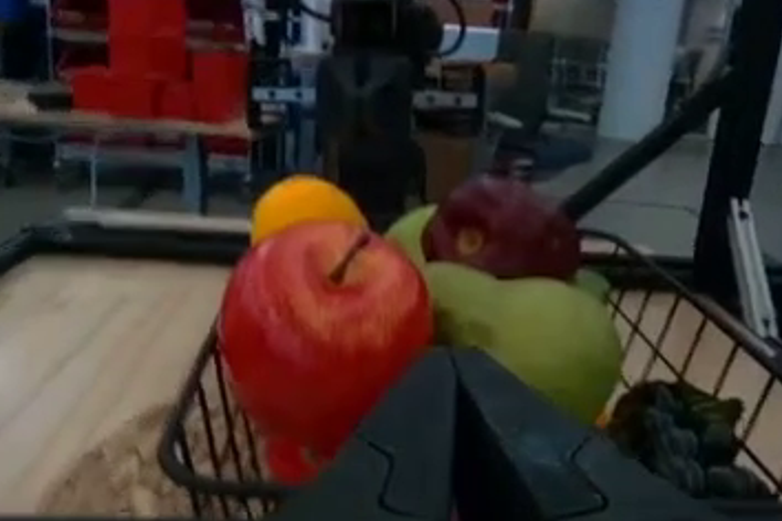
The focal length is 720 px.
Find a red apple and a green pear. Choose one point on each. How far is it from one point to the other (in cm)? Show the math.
Red apple: pixel (328, 307), depth ≈ 24.0 cm
Green pear: pixel (533, 321), depth ≈ 27.5 cm
Difference in the image plane ≈ 7.6 cm
Depth difference = 27.5 − 24.0 = 3.5 cm
Total distance = √(difference in the image plane² + depth difference²) = √(7.6² + 3.5²) = 8.4 cm
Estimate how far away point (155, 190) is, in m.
4.107
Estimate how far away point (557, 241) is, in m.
0.332
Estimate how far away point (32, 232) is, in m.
0.757
